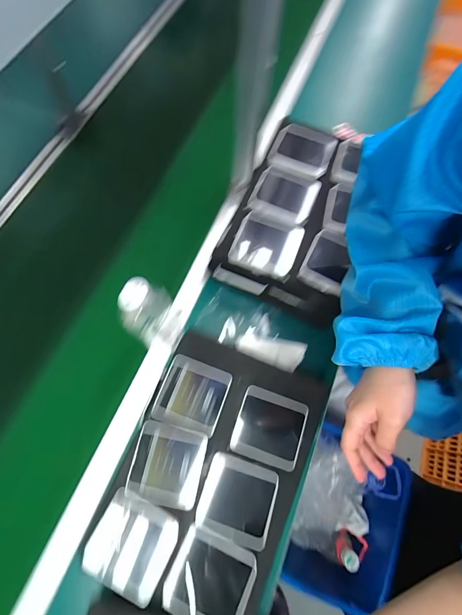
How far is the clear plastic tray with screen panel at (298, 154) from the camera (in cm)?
56.3
